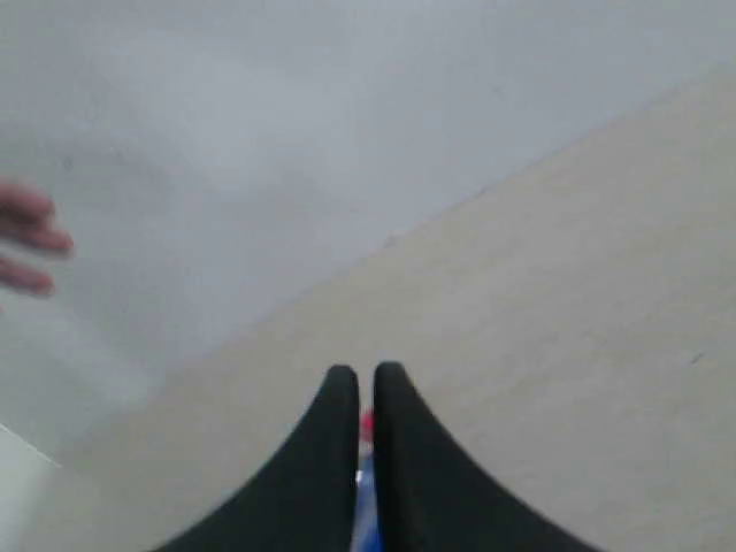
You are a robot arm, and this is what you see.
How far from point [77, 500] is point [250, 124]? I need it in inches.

20.9 in.

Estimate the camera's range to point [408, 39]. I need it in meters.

0.589 m.

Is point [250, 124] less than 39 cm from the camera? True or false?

False.

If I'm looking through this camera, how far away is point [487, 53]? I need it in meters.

0.590 m.

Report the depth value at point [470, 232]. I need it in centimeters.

63.2 cm.

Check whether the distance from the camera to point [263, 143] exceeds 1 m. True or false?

False.

